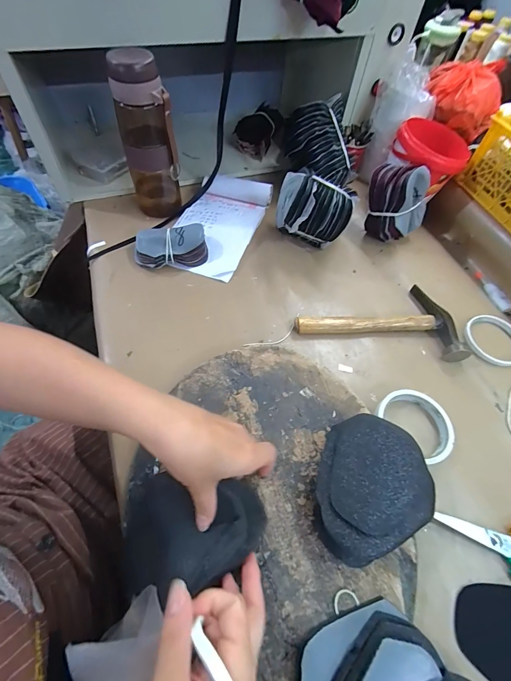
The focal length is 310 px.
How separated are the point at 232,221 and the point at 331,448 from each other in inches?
16.16

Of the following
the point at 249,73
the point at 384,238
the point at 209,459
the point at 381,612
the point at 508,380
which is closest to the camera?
the point at 209,459

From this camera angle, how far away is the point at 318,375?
0.41 m

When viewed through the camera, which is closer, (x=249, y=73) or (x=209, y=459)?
(x=209, y=459)

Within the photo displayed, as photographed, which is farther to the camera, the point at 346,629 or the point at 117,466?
the point at 117,466

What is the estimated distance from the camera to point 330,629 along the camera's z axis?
26.9cm

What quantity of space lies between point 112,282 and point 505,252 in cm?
63.7

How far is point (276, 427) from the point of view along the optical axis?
0.37 meters

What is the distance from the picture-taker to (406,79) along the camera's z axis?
1.728ft

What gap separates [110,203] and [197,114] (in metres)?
0.40

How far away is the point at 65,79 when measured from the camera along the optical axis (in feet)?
2.03

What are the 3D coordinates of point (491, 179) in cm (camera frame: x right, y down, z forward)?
(38.1, -26.0, 50.1)

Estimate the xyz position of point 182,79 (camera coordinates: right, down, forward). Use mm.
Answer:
(-162, -581, 690)

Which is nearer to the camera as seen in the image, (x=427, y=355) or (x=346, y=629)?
(x=346, y=629)

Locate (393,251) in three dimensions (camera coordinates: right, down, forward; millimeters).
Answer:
(247, -159, 554)

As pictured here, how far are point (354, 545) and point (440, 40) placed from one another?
84.0cm

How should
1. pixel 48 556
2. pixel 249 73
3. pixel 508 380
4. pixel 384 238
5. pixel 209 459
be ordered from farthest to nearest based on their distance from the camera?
1. pixel 249 73
2. pixel 384 238
3. pixel 508 380
4. pixel 48 556
5. pixel 209 459

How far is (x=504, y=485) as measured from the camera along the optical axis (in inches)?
14.03

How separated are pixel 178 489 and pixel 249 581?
0.324 ft

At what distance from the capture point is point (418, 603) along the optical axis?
29.3 cm

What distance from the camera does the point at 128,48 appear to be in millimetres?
413

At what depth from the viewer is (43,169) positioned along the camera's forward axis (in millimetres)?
1448

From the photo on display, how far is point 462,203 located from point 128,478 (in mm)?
673
